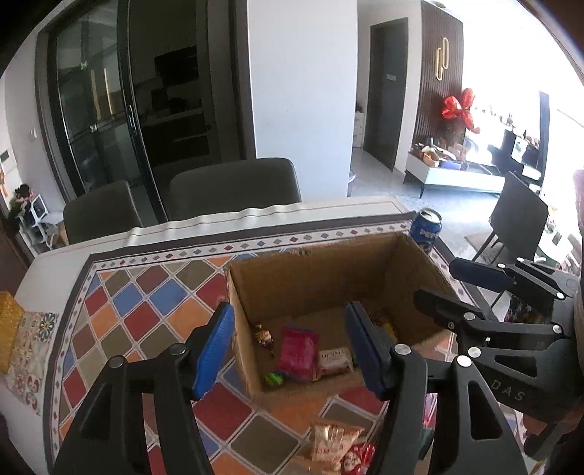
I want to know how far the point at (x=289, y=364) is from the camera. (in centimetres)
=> 25
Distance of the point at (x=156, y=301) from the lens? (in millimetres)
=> 375
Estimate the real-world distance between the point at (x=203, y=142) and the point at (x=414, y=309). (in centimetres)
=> 321
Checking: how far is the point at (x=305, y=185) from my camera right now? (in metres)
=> 1.41
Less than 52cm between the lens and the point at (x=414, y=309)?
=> Yes.
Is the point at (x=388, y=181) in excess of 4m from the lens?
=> No.
